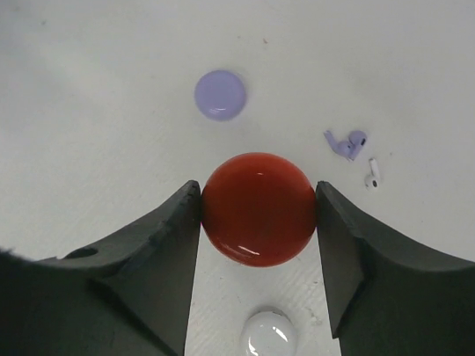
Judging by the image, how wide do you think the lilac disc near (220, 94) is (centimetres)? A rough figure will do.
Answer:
5 cm.
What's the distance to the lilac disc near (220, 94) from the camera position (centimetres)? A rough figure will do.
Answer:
33 cm.
